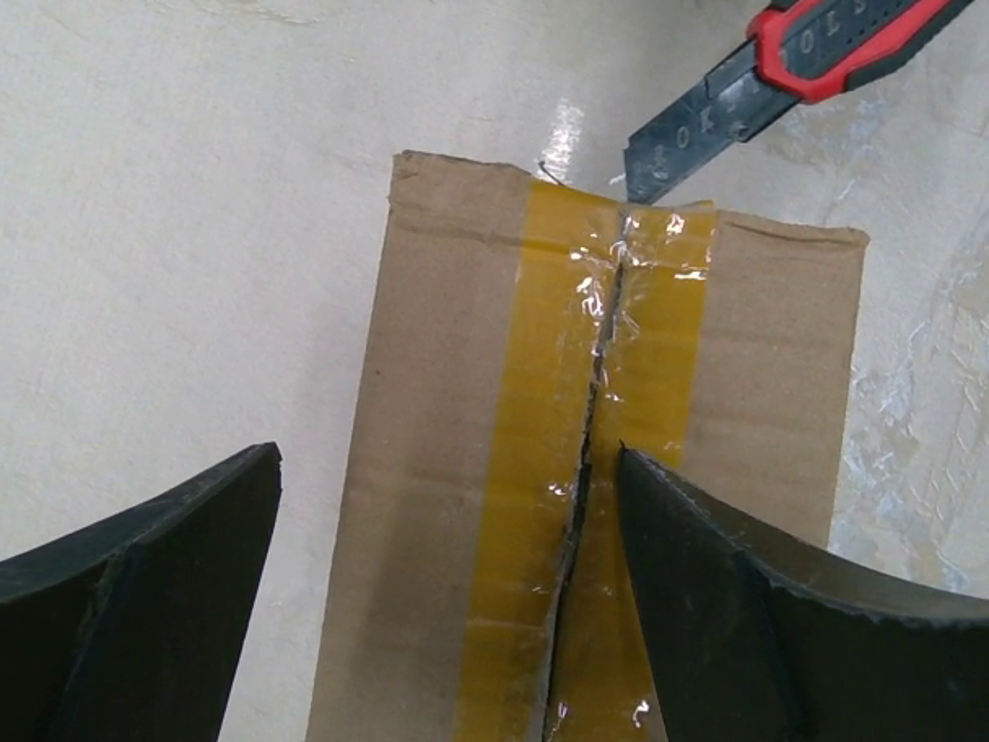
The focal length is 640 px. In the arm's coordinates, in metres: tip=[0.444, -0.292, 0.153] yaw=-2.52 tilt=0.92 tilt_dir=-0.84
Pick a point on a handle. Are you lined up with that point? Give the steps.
Handle: at (848, 21)
Spot straight below the gripper: (445, 461)
Error right in the picture: about 0.095 m
Error up in the picture: about 0.104 m
Picture right, in the arm's axes = (cos(yaw), sin(yaw)) = (cos(-2.52), sin(-2.52)) = (-0.813, -0.582)
Picture up, in the arm's axes = (-sin(yaw), cos(yaw)) = (0.582, -0.813)
Move = error right * picture right + error up * picture up = 0.095 * (-0.813, -0.582) + 0.104 * (0.582, -0.813) = (-0.017, -0.140) m
Target = tip + move = (0.444, -0.292) + (-0.017, -0.140) = (0.427, -0.432) m
Distance to move = sqrt((-0.017)^2 + (-0.140)^2) = 0.141 m
Lined up (within 0.02 m)? 0.141 >= 0.02, so no
